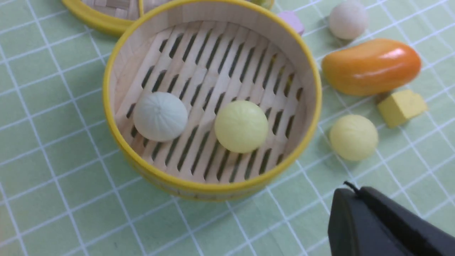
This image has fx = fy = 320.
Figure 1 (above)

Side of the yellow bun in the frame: right.
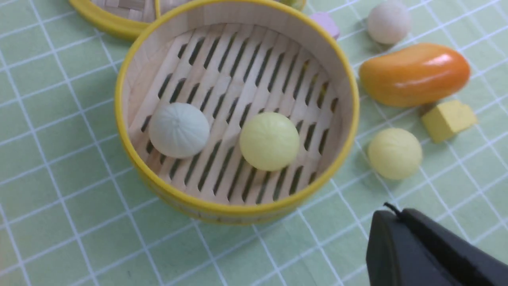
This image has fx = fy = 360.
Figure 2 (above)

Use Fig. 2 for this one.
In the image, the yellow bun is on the right.
